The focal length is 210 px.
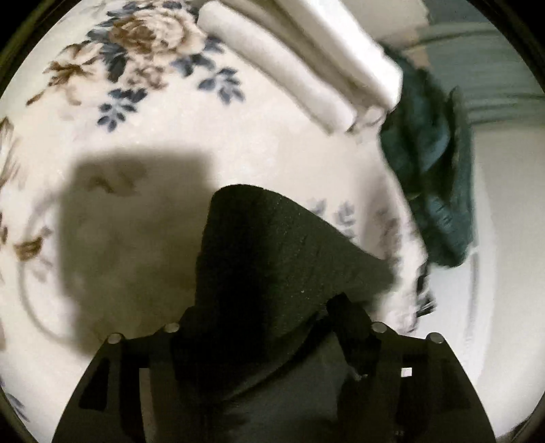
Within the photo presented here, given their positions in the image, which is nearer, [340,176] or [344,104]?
[344,104]

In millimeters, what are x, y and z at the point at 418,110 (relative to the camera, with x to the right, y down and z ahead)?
(358, -292, 367)

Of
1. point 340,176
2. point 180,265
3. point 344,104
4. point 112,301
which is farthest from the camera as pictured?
point 340,176

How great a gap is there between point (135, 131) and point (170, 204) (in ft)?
0.197

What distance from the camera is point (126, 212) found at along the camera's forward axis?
107 mm

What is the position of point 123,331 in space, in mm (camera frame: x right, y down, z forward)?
(-98, 67, 95)

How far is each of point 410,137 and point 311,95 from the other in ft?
1.112

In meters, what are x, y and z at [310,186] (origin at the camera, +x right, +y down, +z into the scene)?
(0.041, -0.047, 0.235)

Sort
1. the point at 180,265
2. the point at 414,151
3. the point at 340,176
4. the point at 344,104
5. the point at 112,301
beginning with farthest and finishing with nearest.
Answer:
1. the point at 414,151
2. the point at 340,176
3. the point at 344,104
4. the point at 180,265
5. the point at 112,301

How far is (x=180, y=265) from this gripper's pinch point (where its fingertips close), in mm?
65

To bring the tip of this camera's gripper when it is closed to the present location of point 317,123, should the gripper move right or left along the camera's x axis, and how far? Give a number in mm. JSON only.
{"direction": "right", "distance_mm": 58}

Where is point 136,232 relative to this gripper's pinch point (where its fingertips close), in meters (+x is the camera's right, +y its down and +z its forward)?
(-0.087, -0.031, -0.020)

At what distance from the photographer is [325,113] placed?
0.231 m

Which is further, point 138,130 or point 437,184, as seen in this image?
point 437,184

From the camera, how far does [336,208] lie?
0.268 meters

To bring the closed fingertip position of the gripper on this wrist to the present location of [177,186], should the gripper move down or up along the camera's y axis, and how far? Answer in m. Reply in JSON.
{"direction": "up", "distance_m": 0.064}

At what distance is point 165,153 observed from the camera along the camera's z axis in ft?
0.413

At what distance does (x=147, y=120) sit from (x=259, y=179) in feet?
0.363

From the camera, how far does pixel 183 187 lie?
13.5 cm

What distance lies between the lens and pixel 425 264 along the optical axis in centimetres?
74.1

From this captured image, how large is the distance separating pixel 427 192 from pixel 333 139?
0.382m

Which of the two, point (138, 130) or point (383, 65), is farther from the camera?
point (383, 65)

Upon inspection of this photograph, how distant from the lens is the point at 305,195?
0.747 ft

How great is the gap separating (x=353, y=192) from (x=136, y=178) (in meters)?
0.291

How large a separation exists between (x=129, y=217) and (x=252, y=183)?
107 millimetres

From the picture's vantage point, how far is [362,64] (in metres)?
0.152

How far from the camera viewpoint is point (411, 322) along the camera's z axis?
0.675 m
